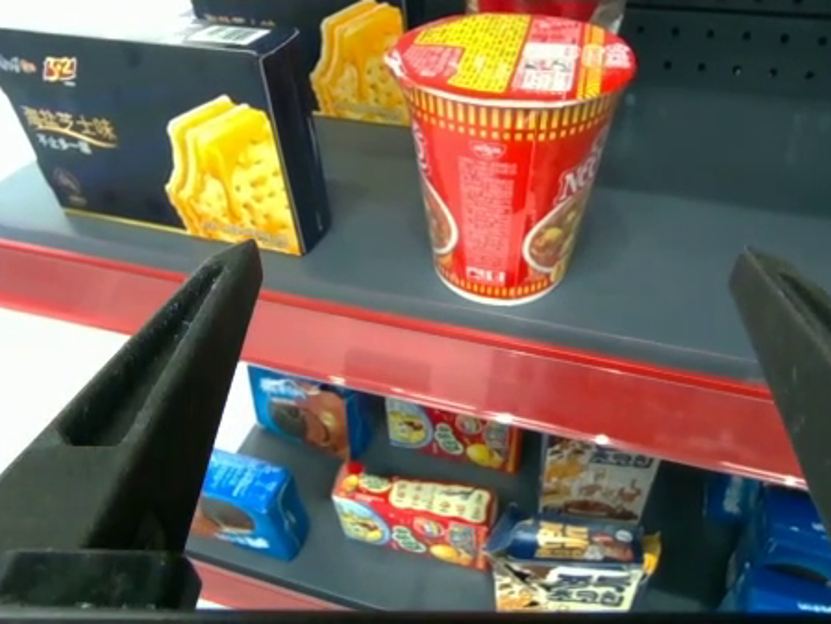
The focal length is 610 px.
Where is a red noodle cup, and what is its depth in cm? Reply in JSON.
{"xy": [508, 152], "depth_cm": 20.9}
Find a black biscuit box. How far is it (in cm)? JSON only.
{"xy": [160, 134], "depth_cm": 27.2}
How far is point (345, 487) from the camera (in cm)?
53.5
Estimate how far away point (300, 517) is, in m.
0.576
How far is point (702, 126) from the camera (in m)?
0.393
